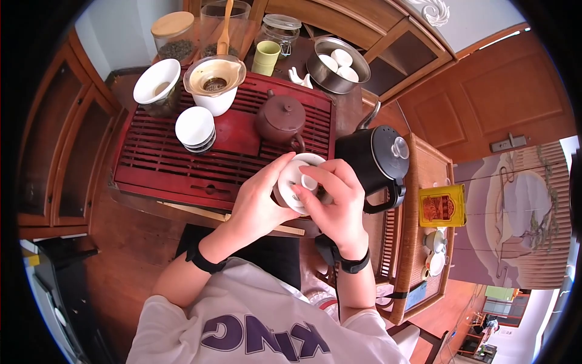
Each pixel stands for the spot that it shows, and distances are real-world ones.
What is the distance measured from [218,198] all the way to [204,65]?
0.21 m

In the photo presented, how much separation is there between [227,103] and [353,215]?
0.851ft

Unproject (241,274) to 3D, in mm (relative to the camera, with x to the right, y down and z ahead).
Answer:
(-117, 157, 340)

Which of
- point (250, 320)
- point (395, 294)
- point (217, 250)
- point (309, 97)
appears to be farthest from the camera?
point (395, 294)

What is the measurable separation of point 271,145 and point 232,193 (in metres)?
0.11

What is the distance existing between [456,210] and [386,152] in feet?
1.26

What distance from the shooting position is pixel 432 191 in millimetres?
503

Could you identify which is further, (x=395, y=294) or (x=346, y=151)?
(x=395, y=294)

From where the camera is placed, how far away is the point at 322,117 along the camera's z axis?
1.183 feet

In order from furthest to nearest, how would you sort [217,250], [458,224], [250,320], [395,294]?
[395,294] → [458,224] → [217,250] → [250,320]

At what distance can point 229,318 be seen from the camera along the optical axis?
0.21 meters

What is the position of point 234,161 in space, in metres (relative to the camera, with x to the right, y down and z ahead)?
(-0.108, -0.058, 0.295)

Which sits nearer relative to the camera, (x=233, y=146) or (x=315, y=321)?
(x=315, y=321)

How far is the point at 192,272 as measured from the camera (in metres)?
0.23

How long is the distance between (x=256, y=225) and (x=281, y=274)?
25.5 cm

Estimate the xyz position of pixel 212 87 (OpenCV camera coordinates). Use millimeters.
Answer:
(-132, -164, 225)

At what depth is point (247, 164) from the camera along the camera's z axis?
303 millimetres

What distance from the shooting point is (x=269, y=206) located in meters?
0.25

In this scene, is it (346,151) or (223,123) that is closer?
(223,123)

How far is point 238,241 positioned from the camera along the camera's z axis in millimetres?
254

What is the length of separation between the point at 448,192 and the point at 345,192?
1.571ft

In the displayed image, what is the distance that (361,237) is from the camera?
26.7 cm

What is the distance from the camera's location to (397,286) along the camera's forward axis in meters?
0.53
